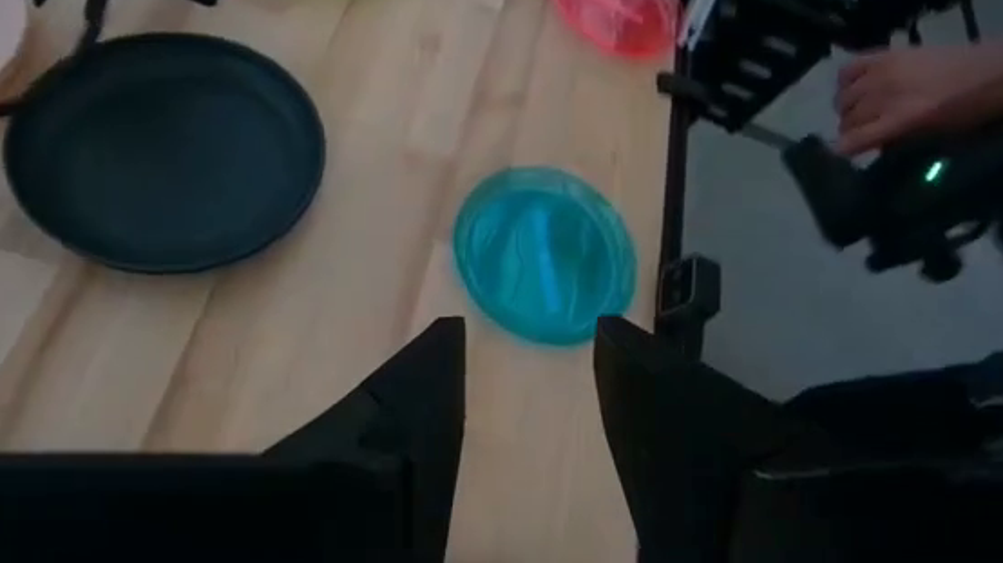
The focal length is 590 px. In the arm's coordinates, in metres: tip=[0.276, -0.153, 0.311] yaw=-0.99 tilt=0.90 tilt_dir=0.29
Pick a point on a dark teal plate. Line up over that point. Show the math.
Dark teal plate: at (544, 248)
Spot straight below the gripper: (338, 500)
Error right in the image ≈ 0.145 m
Error up in the image ≈ 0.197 m
Image right, in the arm's axes = (cos(yaw), sin(yaw)) = (cos(-0.99), sin(-0.99)) = (0.549, -0.836)
Image up, in the arm's axes = (-sin(yaw), cos(yaw)) = (0.836, 0.549)
Move = error right × image right + error up × image up = 0.145 × (0.549, -0.836) + 0.197 × (0.836, 0.549) = (0.244, -0.013) m
Goal = tip + move = (0.276, -0.153) + (0.244, -0.013) = (0.520, -0.166) m
Length of the move = √(0.244² + (-0.013)²) = 0.244 m
Lined up to begin with (within 0.02 m)? 0.244 ≥ 0.02, so no
